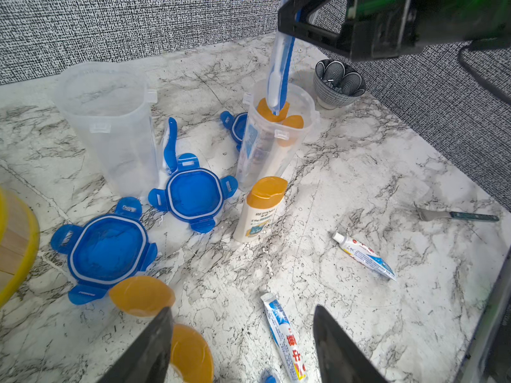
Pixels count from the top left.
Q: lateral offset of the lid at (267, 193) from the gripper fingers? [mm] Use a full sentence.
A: I need to move sideways to line up with the lid at (267, 193), and the move is 27 millimetres to the right.
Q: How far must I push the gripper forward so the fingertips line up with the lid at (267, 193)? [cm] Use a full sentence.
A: Projected onto the approach axis, the distance from the fingertips to the lid at (267, 193) comes to 11.9 centimetres.
